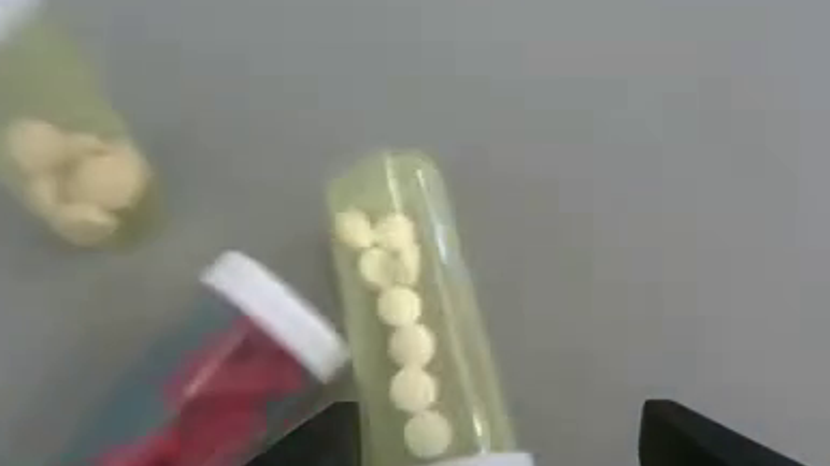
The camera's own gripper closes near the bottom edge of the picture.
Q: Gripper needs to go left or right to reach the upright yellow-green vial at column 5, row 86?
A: Left.
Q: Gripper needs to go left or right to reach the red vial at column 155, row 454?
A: Left.
